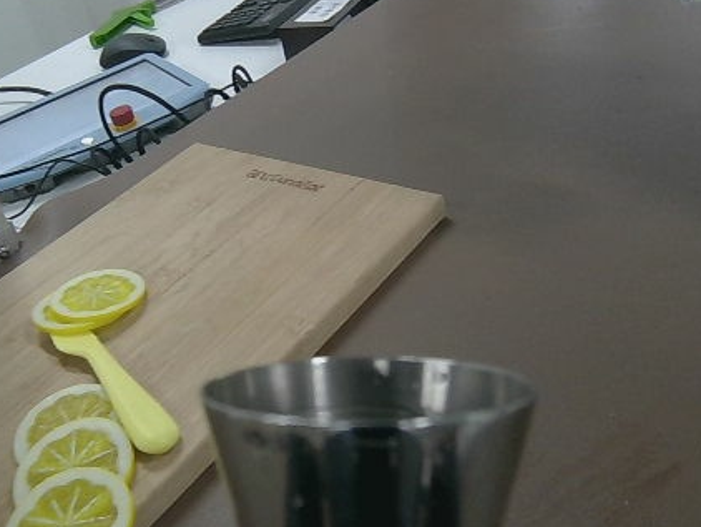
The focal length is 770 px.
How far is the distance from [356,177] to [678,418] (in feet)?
0.880

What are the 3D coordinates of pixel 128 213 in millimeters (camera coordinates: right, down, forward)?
(-164, -37, 561)

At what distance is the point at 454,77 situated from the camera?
27.25 inches

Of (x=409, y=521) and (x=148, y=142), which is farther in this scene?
(x=148, y=142)

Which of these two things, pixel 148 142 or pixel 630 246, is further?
pixel 148 142

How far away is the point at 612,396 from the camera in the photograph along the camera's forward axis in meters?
0.376

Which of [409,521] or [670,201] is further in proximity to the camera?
[670,201]

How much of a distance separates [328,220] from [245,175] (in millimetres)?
101

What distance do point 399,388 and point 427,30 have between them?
2.334ft

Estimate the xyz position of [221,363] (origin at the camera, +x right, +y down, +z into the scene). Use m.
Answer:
(-0.069, 0.054, 0.414)

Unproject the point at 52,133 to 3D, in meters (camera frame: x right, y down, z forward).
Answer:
(-0.376, -0.164, 0.949)

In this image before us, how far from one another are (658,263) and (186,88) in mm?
694

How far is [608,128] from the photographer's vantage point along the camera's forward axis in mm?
574

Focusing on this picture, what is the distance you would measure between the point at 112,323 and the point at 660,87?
0.446 metres

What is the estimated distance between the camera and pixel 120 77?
107.3 centimetres

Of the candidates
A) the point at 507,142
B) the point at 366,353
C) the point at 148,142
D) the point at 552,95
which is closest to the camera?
the point at 366,353

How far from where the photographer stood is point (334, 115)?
673 mm

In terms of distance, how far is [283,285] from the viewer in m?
0.461

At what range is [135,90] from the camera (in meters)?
0.948

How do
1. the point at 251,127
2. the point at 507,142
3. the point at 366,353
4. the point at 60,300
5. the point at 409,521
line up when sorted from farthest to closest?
the point at 251,127 → the point at 507,142 → the point at 60,300 → the point at 366,353 → the point at 409,521

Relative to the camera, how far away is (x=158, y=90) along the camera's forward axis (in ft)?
3.273

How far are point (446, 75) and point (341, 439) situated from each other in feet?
2.106

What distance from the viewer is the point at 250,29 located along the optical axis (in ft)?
3.768
